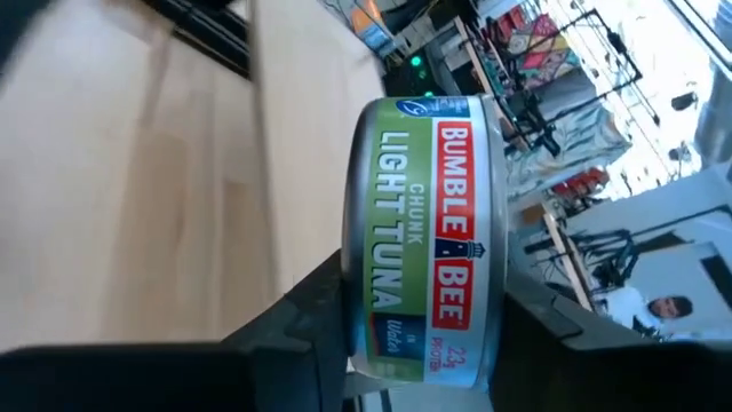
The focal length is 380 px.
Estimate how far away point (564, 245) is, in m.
2.57
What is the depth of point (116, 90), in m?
0.34
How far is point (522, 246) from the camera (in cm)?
288.8
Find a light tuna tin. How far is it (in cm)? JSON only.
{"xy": [429, 234], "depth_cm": 7.7}
